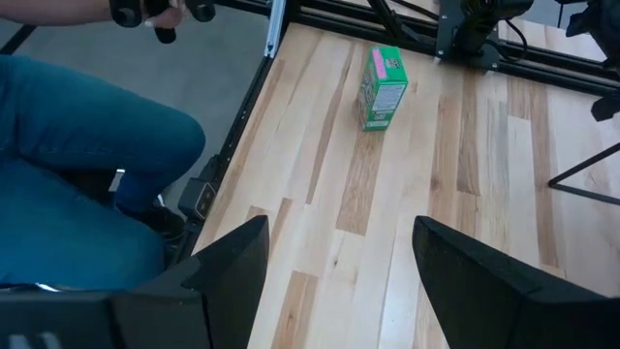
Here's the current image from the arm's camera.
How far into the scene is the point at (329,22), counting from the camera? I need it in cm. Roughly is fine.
About 64 cm
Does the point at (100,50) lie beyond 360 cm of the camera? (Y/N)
N
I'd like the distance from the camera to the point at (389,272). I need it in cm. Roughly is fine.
About 45 cm
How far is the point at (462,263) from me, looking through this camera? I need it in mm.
About 77 mm
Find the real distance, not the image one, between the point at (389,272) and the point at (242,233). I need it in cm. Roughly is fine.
About 40 cm
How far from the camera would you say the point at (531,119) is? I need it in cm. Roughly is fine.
About 59 cm
